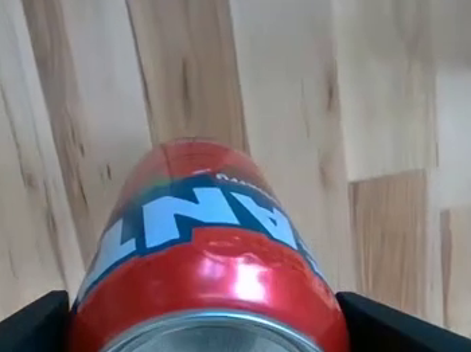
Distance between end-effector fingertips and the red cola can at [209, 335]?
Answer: approximately 0.031 metres
